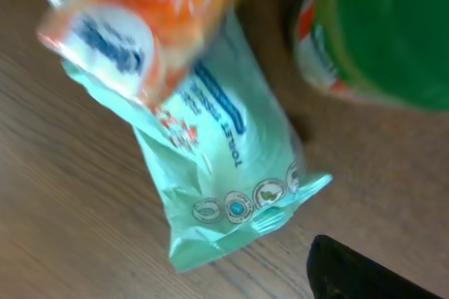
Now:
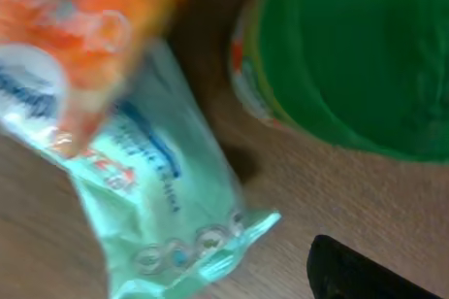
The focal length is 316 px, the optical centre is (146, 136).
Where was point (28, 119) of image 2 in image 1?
[115, 73]
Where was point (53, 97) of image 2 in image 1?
[139, 54]
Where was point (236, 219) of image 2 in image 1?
[293, 176]
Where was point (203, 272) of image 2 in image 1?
[254, 226]
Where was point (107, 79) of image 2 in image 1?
[190, 38]
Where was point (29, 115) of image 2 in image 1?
[116, 69]
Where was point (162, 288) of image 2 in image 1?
[219, 235]
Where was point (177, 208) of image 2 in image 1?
[240, 162]
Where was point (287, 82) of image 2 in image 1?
[367, 39]
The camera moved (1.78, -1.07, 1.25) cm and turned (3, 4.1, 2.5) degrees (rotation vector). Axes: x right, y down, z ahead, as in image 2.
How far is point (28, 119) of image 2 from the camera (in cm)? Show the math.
Same point in image 1: (115, 73)
Lens distortion: small
With the camera's turn undone = (115, 73) rotated by (-3, -4.1, -2.5) degrees = (90, 91)
Parallax in x = 90 − 28 = 62 px
Pixels from centre = 90 − 146 = -56 px
Depth = (focal length × move right − pixels from centre × move ahead) / parallax = (316 × 1.78 − (-56) × 1.25) / 62 = (562.48 − (-70)) / 62 = 632.48 / 62 = 10.2 cm
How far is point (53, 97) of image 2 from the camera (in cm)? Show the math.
Same point in image 1: (139, 54)
Lens distortion: small
With the camera's turn undone = (139, 54) rotated by (-3, -4.1, -2.5) degrees = (113, 72)
Parallax in x = 113 − 53 = 60 px
Pixels from centre = 113 − 146 = -33 px
Depth = (focal length × move right − pixels from centre × move ahead) / parallax = (316 × 1.78 − (-33) × 1.25) / 60 = (562.48 − (-41.25)) / 60 = 603.73 / 60 = 10.1 cm
